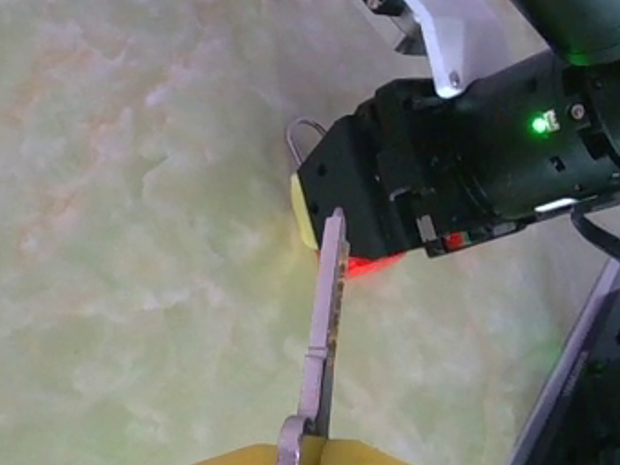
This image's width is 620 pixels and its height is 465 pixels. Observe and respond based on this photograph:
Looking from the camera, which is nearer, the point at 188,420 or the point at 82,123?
the point at 188,420

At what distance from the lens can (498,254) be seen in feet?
1.43

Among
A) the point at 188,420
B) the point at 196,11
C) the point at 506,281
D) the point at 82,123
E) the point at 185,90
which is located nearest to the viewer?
the point at 188,420

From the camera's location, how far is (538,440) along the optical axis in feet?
1.25

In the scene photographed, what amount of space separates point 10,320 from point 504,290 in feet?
0.92

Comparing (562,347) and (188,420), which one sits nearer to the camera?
(188,420)

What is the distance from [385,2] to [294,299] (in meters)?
0.14

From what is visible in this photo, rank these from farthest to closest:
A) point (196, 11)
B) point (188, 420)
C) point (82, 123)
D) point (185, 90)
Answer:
point (196, 11), point (185, 90), point (82, 123), point (188, 420)

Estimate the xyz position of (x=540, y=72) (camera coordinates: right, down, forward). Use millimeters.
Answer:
(80, -56, 249)

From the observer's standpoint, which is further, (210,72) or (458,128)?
(210,72)

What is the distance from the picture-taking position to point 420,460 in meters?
0.33

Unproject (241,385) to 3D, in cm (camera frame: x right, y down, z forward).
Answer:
(-2.8, 6.2, 29.1)

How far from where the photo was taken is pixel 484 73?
0.29m

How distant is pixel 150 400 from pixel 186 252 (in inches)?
2.60

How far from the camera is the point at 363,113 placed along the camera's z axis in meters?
0.29

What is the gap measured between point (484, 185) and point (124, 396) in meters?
0.15

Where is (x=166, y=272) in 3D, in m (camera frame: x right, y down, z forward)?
(-0.059, 0.016, 0.293)

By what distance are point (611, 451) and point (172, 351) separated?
0.820 feet

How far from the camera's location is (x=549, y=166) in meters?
0.25

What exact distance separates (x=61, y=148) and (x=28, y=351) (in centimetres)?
8.6

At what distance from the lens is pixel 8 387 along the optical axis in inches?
9.32

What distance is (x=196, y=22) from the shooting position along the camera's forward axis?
1.205 feet

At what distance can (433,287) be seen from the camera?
38.6cm
